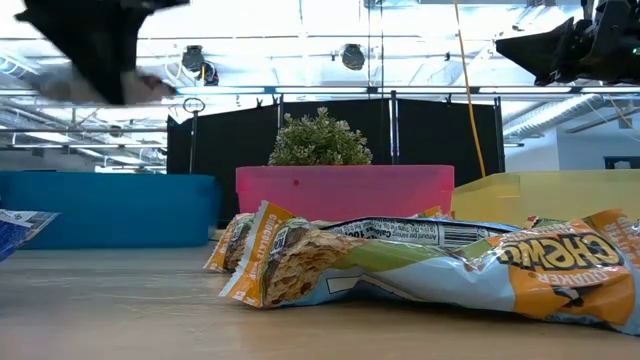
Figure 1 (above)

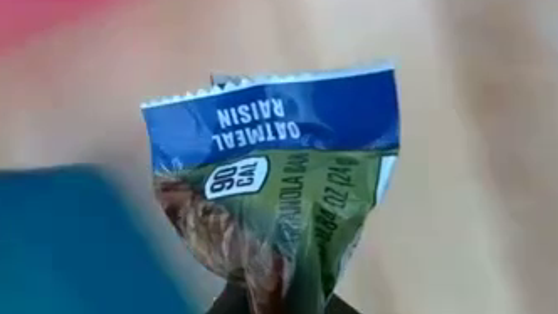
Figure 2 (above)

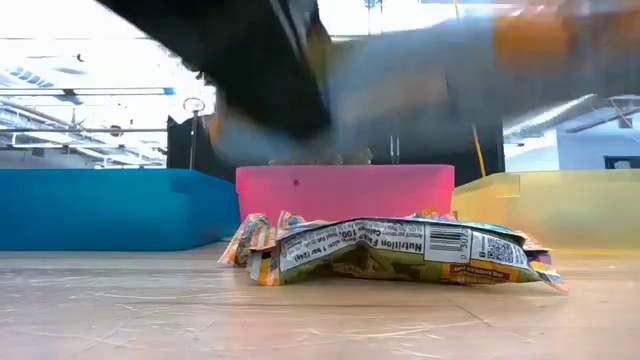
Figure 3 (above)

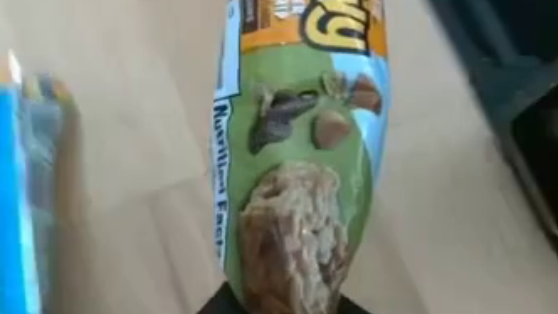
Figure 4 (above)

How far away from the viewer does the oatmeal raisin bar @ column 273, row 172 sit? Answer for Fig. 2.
Depth: 89 millimetres.

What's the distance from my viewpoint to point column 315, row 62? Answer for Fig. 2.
193 millimetres.

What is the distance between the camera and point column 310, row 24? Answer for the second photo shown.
That's 190 millimetres.

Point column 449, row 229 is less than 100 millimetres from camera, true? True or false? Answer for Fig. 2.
false

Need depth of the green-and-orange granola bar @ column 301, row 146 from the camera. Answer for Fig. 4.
Approximately 85 millimetres.

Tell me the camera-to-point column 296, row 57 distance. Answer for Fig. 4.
It's roughly 89 millimetres from the lens.

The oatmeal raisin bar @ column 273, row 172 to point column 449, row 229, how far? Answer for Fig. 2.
It comes to 122 millimetres.

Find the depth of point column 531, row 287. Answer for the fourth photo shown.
That's 163 millimetres.

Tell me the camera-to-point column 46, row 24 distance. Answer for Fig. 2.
Somewhere near 219 millimetres.

